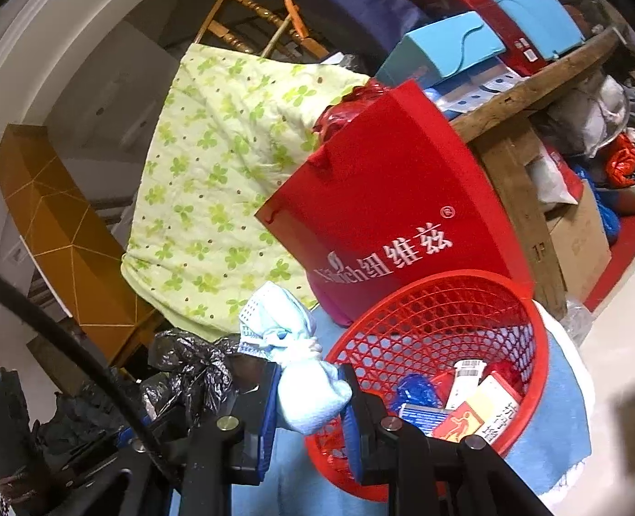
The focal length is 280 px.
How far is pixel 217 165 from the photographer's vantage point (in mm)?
1178

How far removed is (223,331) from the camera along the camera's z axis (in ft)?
4.136

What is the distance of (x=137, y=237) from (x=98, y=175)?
2.218 metres

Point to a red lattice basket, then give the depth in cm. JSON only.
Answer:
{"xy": [433, 312], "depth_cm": 30.9}

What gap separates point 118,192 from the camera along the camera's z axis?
314.3 centimetres

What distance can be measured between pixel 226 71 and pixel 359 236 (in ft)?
3.660

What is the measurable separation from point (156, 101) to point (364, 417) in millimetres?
3803

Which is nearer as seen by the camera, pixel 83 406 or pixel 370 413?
pixel 370 413

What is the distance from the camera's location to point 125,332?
1139 mm

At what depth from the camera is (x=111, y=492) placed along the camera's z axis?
3.5cm

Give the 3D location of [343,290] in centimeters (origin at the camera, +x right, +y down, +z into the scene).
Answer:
(4.3, 5.2, 45.3)

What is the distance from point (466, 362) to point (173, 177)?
1.376 metres

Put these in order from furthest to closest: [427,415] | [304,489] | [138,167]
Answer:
[138,167] > [304,489] > [427,415]

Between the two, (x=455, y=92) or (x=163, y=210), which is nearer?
(x=455, y=92)

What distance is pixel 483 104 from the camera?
38.2 cm

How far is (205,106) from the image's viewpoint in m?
1.093

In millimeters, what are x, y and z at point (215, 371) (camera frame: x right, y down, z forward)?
(-69, 75, 168)

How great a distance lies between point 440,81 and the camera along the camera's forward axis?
0.403 m
